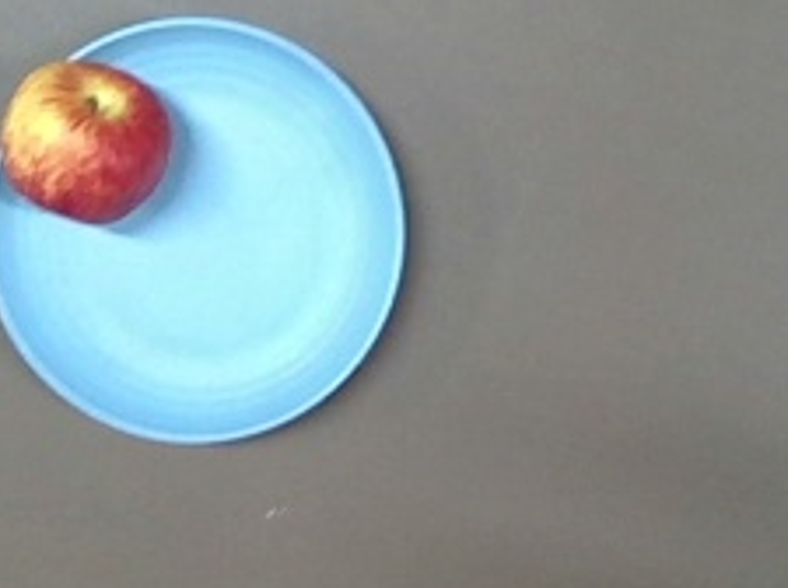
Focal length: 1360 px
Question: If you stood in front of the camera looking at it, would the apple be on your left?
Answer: no

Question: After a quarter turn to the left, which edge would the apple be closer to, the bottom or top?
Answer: bottom

